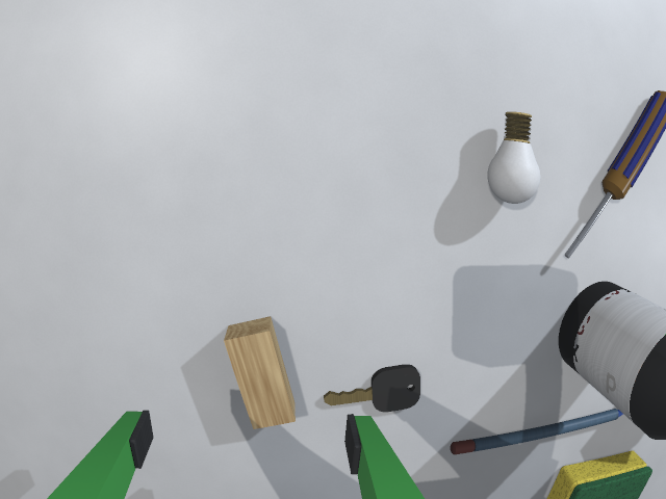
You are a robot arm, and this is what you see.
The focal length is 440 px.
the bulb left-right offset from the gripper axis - 10.1 cm to the right
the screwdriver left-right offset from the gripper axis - 17.6 cm to the right
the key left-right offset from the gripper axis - 5.9 cm to the right
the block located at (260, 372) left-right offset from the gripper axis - 0.2 cm to the right
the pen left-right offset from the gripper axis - 14.9 cm to the right
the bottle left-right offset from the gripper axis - 15.4 cm to the right
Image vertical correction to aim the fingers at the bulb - up
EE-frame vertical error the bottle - 1.2 cm up
